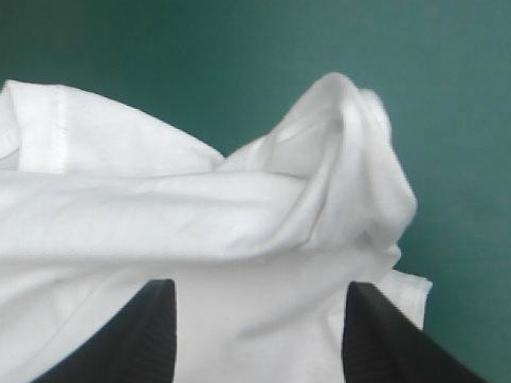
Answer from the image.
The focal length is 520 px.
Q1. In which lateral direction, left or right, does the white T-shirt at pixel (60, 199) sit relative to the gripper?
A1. left

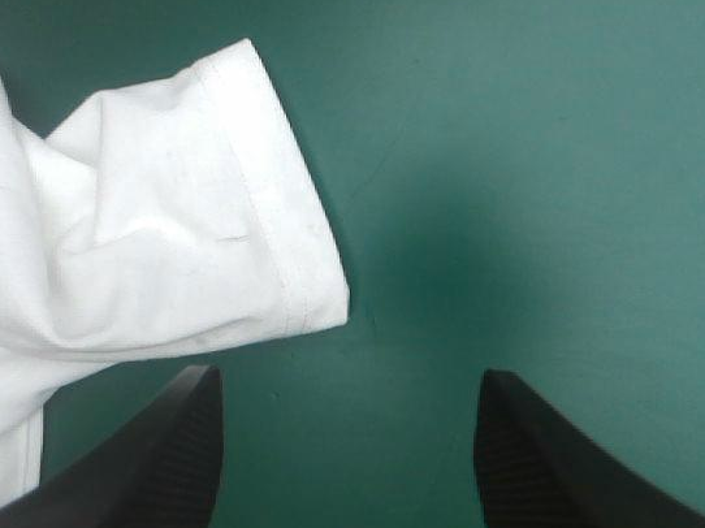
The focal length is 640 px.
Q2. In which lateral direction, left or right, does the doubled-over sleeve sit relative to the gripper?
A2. left

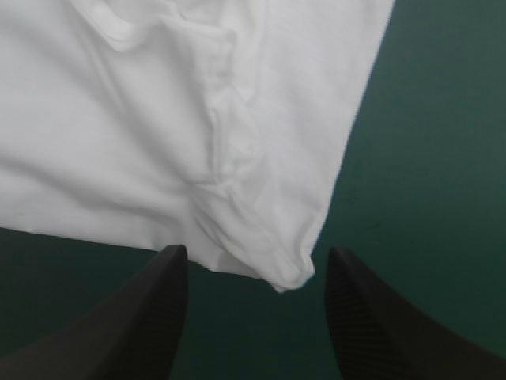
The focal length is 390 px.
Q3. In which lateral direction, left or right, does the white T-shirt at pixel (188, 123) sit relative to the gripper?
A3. left

